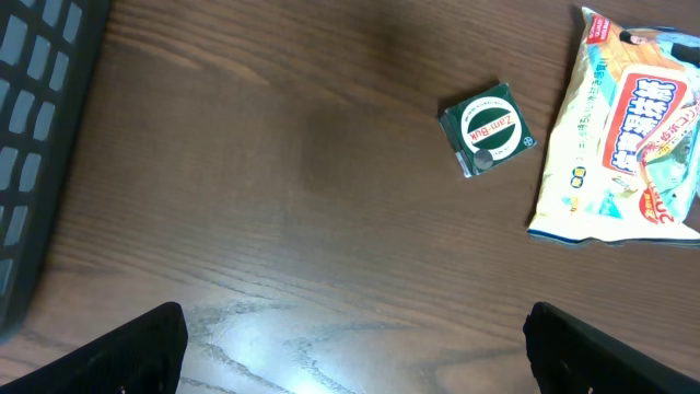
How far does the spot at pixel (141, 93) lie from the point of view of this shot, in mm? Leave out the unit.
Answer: 298
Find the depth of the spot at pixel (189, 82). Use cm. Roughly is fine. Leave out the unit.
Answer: 30
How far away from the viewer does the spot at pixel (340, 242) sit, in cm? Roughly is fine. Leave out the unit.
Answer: 31
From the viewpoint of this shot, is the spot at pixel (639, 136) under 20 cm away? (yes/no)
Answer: no
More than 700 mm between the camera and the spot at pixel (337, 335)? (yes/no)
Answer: no
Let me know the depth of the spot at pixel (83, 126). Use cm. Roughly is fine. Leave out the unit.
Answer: 29
